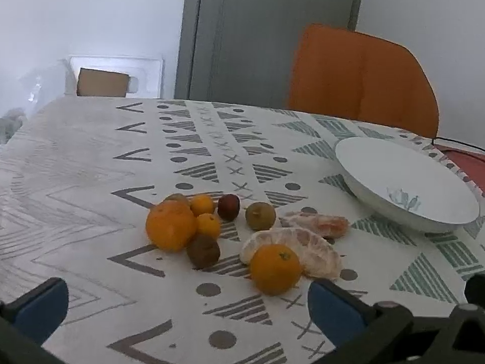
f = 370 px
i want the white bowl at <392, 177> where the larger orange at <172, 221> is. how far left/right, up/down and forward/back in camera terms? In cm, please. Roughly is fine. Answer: left: 29, then down: 4, then back: 16
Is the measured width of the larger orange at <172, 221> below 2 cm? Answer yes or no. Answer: no
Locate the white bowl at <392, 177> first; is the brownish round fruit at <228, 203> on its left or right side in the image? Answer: left
